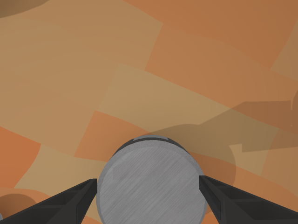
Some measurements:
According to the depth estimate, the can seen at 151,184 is 4.7 in from the camera.
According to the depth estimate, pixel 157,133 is 6.0 in from the camera.
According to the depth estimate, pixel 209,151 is 6.1 in from the camera.
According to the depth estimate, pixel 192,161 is 4.8 in from the camera.
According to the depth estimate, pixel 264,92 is 6.1 in from the camera.
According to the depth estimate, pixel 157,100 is 6.0 in from the camera.
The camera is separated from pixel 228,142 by 6.1 in.
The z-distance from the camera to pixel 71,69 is 6.0 in.
